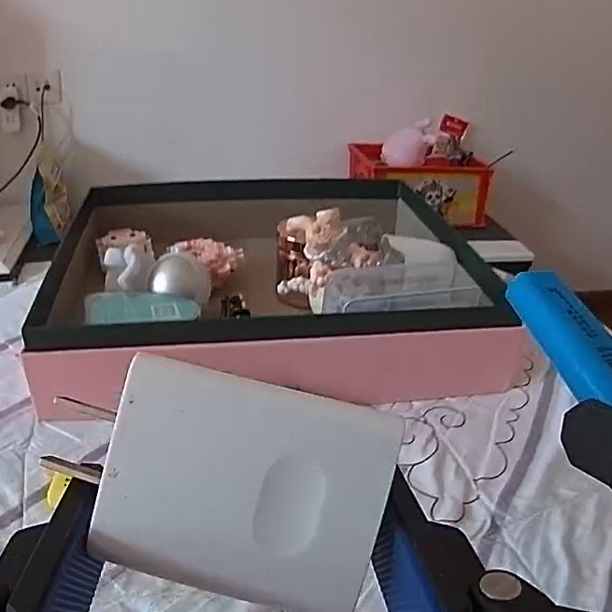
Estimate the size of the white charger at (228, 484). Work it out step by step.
Physical size ≈ 4.9 cm
Endpoints: (107, 454), (380, 522)
Size in pixels = sqrt((380 - 107)^2 + (522 - 454)^2) = 281 px
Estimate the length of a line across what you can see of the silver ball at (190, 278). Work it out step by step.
Physical size ≈ 3.9 cm
Endpoints: (154, 267), (211, 285)
Size in pixels = sqrt((211 - 154)^2 + (285 - 267)^2) = 60 px
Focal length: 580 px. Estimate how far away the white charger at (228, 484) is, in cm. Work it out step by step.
Depth = focal length * physical size / size in pixels = 580 * 4.9 / 281 = 10.1 cm
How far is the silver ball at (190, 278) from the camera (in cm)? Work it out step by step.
Depth = focal length * physical size / size in pixels = 580 * 3.9 / 60 = 37.7 cm
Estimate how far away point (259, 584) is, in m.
0.093
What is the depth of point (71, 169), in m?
1.421
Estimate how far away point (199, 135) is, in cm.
141.6
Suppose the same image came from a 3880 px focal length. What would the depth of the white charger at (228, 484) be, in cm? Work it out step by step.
Depth = focal length * physical size / size in pixels = 3880 * 4.9 / 281 = 67.7 cm
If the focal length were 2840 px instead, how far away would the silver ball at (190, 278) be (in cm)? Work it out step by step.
Depth = focal length * physical size / size in pixels = 2840 * 3.9 / 60 = 184.6 cm
